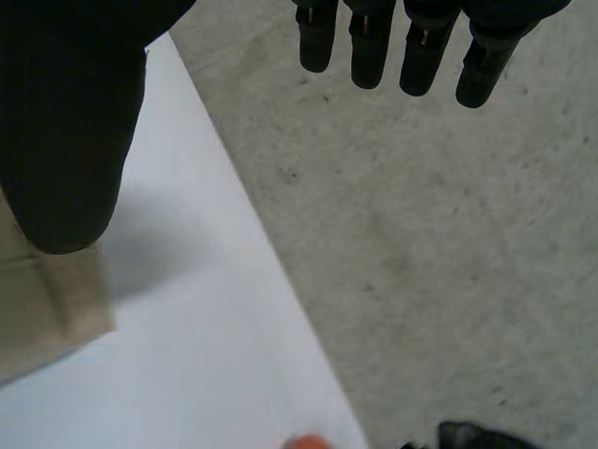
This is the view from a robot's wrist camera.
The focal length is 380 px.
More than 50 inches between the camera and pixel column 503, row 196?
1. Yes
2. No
2. No
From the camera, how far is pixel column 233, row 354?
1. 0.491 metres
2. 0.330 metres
2. 0.330 metres
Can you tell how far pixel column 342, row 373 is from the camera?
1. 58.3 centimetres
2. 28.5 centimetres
1. 58.3 centimetres
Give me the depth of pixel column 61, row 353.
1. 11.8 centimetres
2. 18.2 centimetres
2. 18.2 centimetres
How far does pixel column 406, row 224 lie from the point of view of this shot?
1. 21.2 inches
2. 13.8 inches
1. 21.2 inches
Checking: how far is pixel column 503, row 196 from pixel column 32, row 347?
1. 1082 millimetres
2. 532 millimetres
2. 532 millimetres
